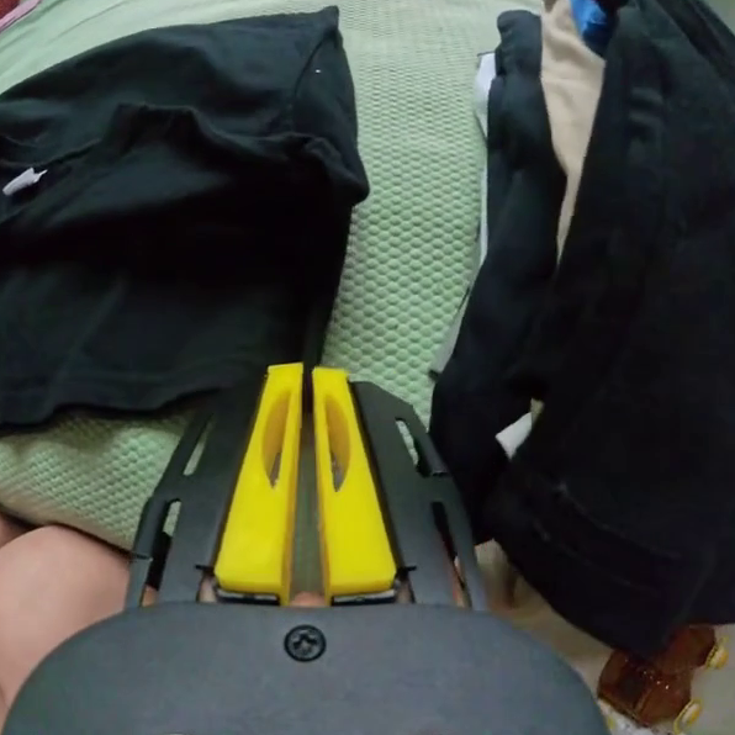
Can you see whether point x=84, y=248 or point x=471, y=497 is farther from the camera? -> Point x=84, y=248
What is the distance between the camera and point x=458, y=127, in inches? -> 8.7 inches
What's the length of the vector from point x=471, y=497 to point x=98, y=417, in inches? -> 8.3 inches
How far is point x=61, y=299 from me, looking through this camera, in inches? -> 6.7 inches
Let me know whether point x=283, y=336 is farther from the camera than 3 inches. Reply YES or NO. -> YES
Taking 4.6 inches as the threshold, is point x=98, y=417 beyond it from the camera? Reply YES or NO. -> YES
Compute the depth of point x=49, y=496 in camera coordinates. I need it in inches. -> 5.9 inches
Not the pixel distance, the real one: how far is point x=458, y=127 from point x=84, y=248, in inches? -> 11.1 inches
